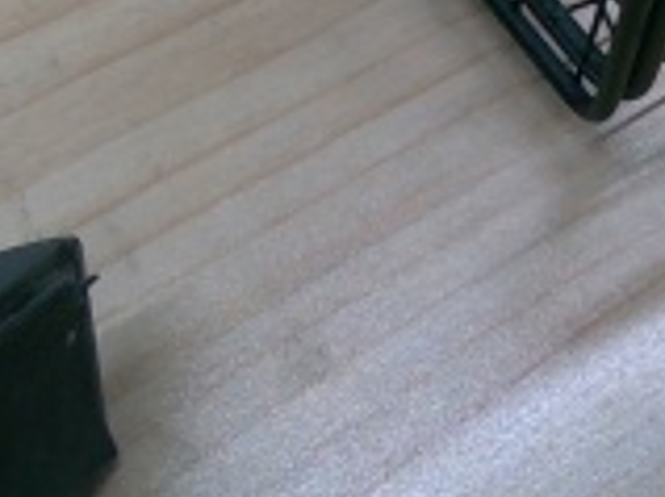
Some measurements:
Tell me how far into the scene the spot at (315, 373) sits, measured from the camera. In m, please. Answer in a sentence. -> Looking through the camera, the spot at (315, 373) is about 0.102 m away.
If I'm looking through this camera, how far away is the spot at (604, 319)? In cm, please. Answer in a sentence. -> Measured from the camera, the spot at (604, 319) is 10.1 cm away.
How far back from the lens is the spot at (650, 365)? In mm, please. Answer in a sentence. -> From the lens, the spot at (650, 365) is about 98 mm away.
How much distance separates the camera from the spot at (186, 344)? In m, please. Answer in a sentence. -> The spot at (186, 344) has a depth from the camera of 0.105 m.
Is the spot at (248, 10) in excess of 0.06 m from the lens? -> Yep.
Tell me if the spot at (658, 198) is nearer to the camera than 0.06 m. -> Nope.
